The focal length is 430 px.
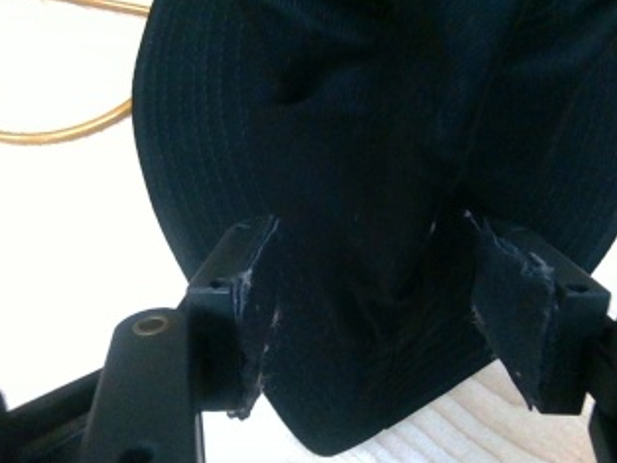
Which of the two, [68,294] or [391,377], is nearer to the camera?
[391,377]

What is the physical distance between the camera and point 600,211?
0.197 meters

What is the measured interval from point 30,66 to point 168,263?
0.402 feet

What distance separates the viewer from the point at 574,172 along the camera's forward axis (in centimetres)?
19.7

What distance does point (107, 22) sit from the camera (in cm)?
22.2

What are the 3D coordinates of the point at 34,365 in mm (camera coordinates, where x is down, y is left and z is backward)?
(60, 123, -198)

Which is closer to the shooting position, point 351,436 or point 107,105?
point 351,436

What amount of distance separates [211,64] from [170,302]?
0.367 ft

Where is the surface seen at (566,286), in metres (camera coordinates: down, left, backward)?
(0.009, -0.044, -0.070)

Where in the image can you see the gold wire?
[12, 138]

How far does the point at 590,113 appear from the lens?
200 millimetres

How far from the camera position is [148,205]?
0.682 ft

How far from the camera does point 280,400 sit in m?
0.182

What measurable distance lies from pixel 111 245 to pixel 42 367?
6.1cm

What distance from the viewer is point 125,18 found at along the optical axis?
8.74 inches

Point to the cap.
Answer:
[389,121]

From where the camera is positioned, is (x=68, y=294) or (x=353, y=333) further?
(x=68, y=294)

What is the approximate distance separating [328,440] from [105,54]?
0.212m

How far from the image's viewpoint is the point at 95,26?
222 mm
